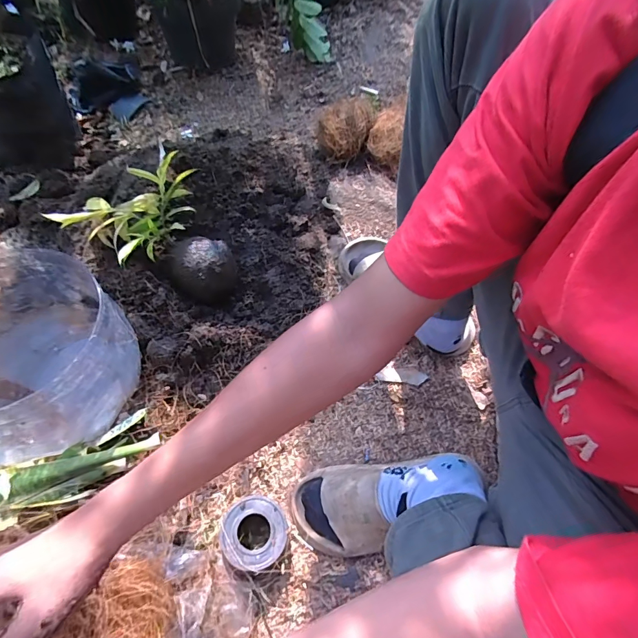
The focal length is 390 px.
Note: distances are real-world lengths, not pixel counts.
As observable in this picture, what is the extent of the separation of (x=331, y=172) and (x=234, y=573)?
0.687 metres

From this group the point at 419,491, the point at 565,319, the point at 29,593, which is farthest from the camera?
the point at 419,491

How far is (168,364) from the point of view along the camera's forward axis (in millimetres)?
589

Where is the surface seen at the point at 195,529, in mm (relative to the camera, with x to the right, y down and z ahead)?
(-163, 278, 517)

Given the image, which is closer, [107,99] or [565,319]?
[565,319]

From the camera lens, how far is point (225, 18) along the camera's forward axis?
884 millimetres

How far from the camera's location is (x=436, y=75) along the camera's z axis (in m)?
0.361

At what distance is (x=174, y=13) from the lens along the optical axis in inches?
34.94

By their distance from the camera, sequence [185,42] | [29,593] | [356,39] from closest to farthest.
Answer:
[29,593]
[185,42]
[356,39]

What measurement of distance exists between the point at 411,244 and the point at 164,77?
102.4 cm

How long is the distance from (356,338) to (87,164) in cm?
79.4

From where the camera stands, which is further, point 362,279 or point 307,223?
point 307,223

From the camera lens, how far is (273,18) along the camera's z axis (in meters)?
1.161

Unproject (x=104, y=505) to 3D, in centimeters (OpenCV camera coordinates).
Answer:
(-16.4, 14.3, 29.9)

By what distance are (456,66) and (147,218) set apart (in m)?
0.470

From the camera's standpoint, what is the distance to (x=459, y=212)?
26.4 cm

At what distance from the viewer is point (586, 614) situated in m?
0.201

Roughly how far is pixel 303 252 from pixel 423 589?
52.8 centimetres

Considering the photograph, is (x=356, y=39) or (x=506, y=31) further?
(x=356, y=39)

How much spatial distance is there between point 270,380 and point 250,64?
1055 millimetres

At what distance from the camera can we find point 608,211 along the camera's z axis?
0.197 metres

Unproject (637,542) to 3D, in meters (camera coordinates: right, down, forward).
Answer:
(0.180, 0.126, 0.221)

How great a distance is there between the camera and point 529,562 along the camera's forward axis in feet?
0.817
